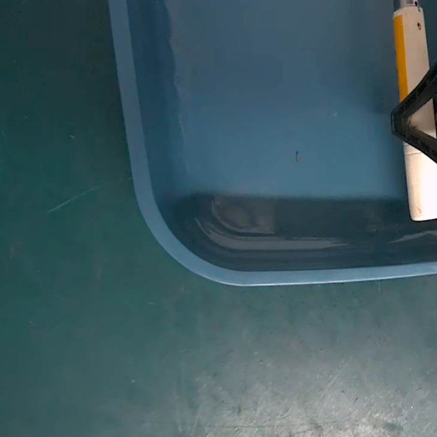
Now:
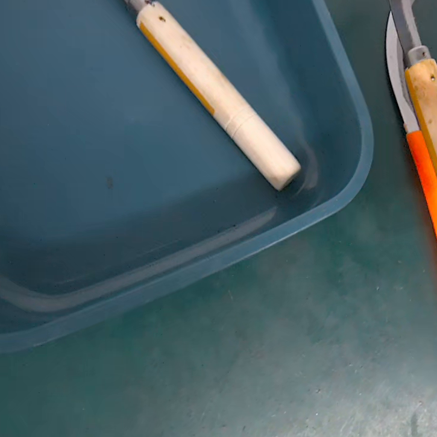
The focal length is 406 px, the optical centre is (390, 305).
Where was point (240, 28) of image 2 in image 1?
hidden
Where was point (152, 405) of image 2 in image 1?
[286, 352]
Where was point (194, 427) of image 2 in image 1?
[312, 381]
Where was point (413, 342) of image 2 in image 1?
out of view
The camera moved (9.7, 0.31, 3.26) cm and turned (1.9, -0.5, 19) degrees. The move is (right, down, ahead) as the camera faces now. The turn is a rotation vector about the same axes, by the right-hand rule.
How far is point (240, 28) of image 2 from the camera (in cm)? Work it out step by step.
Match in image 1: hidden, so can't triangulate
Depth by eye ~ 29.3 cm
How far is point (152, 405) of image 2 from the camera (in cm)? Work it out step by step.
Match in image 1: (286, 352)
Lens distortion: small, but non-square pixels can throw off triangulation
Depth by eye ~ 26.3 cm
